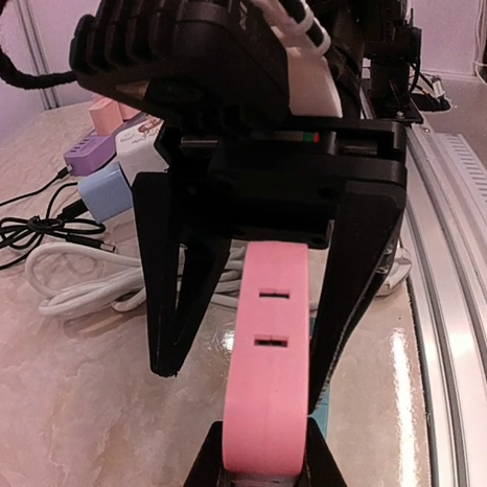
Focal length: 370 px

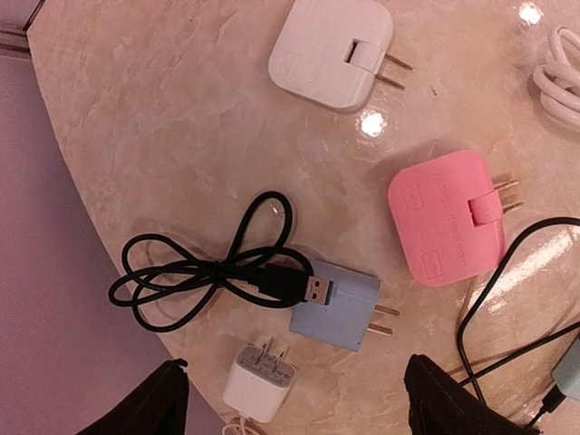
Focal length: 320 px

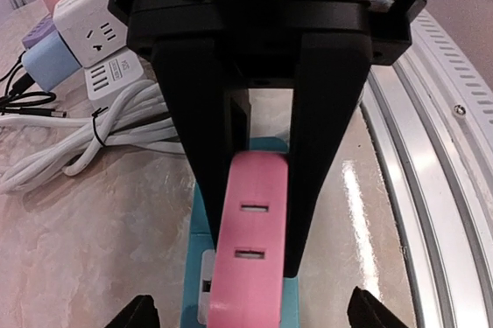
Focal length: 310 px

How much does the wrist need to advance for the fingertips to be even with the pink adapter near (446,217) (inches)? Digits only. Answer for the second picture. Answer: 2.8
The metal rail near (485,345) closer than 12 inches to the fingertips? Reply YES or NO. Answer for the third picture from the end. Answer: YES
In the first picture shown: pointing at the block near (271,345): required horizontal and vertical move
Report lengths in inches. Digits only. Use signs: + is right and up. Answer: 0.1, 1.4
